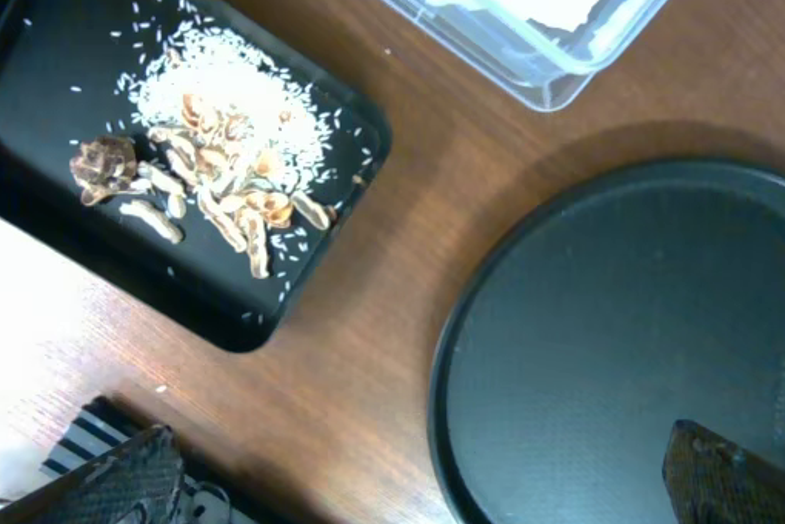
Q1. Need depth of the black tray at (54,51) from the camera.
A1. 325 mm.

Q2. how far to strafe and how far to raise or lower to aim at the black tray at (54,51)
A2. 246 mm left, 60 mm up.

